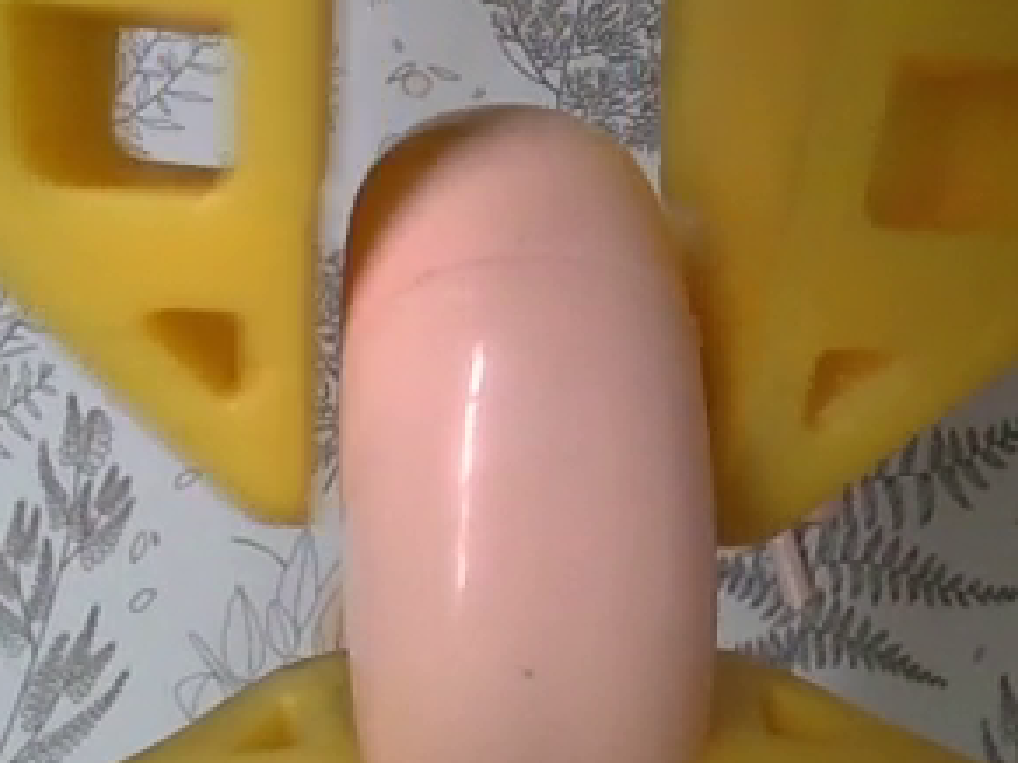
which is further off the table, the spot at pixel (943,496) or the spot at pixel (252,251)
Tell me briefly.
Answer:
The one that's higher is the spot at pixel (252,251).
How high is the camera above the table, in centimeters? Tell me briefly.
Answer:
The lens's height over the table is 28.7 cm.
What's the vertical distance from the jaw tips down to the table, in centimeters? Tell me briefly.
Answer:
To bring its tips level with the table, the hand must descend 18.8 cm.
